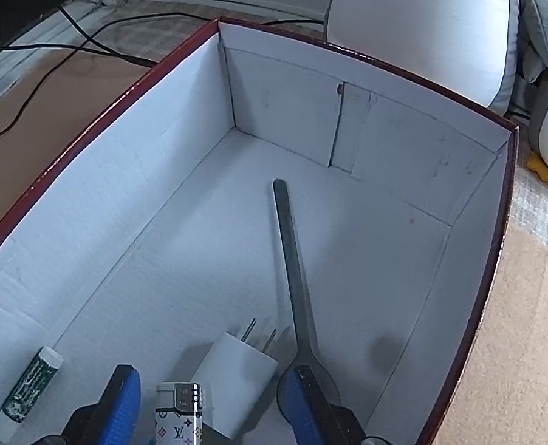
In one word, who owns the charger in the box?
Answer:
Unknown
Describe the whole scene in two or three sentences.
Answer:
An open box with a white interior and dark red edges holds a long-handled spoon, a white plug-in charger, a small green-labelled tube and a small patterned item near the gripper. Two blue-padded gripper fingers reach in from the bottom edge. Around the box are black cables, brown cardboard-like surfaces and a white rounded object in the background.
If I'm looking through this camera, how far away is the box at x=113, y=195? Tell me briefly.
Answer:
Maybe 202 mm.
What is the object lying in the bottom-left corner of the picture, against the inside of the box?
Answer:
It is a small tube with a green label and a white end, like a lip balm.
